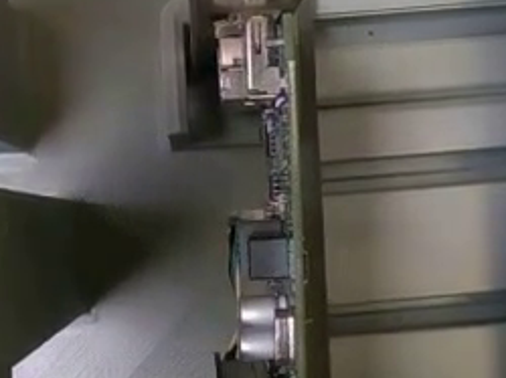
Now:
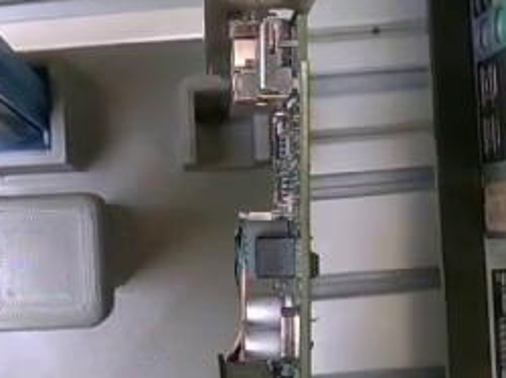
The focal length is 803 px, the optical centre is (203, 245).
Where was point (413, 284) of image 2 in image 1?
out of view
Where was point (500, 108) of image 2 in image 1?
out of view
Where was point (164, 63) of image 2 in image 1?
out of view
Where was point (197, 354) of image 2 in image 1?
out of view
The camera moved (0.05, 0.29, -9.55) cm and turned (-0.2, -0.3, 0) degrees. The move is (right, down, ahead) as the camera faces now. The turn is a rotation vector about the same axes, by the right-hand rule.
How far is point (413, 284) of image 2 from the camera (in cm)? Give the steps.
In image 1: out of view, so can't triangulate
Depth ~ 31.6 cm
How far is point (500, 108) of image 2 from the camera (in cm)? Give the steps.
In image 1: out of view, so can't triangulate
Depth ~ 27.4 cm
